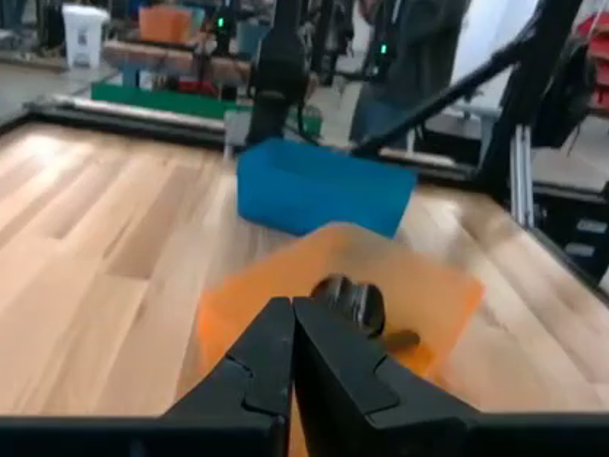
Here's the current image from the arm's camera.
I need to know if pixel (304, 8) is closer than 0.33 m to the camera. No.
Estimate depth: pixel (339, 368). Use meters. Pixel (339, 368) sits about 0.072 m away.
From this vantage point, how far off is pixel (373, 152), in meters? Close to 0.756 m.
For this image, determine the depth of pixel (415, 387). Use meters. Around 0.066 m.
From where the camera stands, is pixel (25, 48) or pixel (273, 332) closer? That would be pixel (273, 332).
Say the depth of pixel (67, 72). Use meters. 4.664 m from the camera.
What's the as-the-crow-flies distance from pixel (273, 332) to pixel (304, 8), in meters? It comes to 0.699 m.
